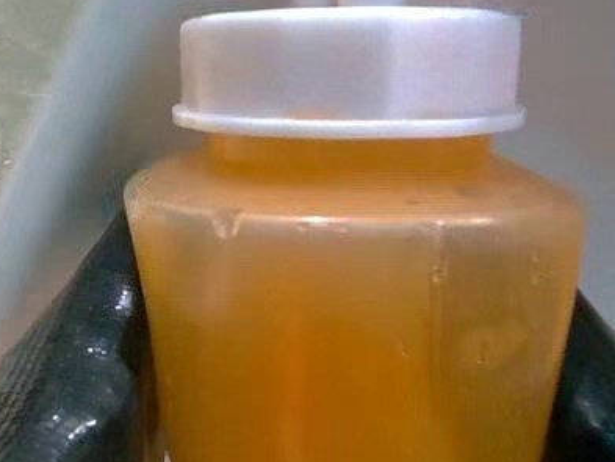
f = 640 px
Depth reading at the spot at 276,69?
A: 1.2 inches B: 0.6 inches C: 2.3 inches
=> C
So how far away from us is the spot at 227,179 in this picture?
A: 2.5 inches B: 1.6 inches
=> A
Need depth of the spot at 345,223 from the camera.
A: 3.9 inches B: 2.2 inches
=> B
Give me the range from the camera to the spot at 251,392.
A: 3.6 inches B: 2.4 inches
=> B
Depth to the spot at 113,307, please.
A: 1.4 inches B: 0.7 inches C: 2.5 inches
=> C
